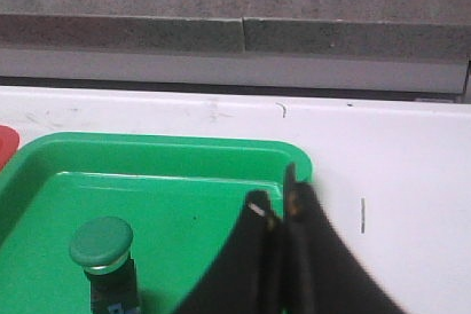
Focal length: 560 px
Operator: What would you say the width of the green button at pixel column 102, row 240 is in cm? A rough figure will do.
Robot: 4
Operator: Which one is more in the foreground, the green button at pixel column 102, row 240 or the green tray at pixel column 0, row 297?
Robot: green button
